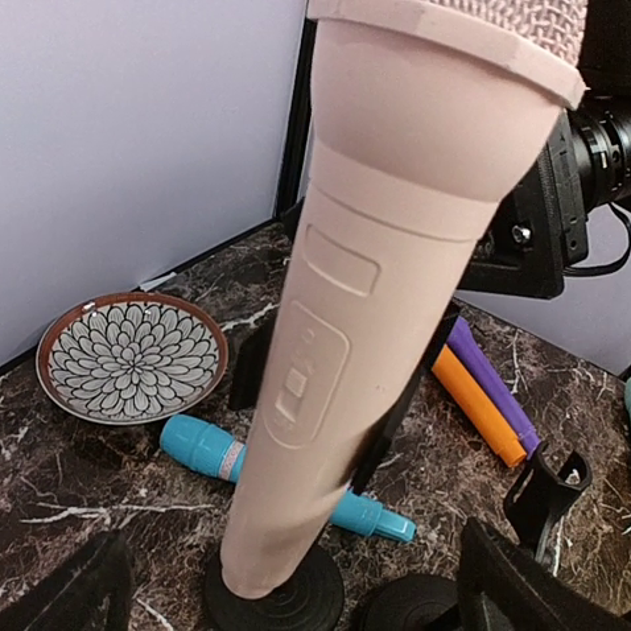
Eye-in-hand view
the microphone near (441, 95) side relative to gripper (left/right)	Right
depth at the microphone near (441, 95)	2.3 inches
